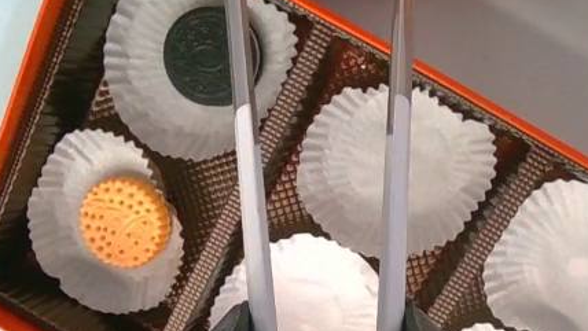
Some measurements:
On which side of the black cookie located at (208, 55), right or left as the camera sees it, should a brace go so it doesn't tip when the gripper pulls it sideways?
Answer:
Right.
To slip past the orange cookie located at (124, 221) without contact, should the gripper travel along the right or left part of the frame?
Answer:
Right.
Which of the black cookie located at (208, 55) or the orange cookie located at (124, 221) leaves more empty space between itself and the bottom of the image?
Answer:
The black cookie.
